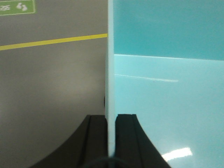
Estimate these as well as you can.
**Of point (17,145) and the glossy blue bin at (167,105), which sits deeper in the scene?**
point (17,145)

**Farther one, point (175,133) or point (20,112)?**
point (20,112)

**Which is closest to the camera between point (155,60) and point (150,29)?**
point (150,29)

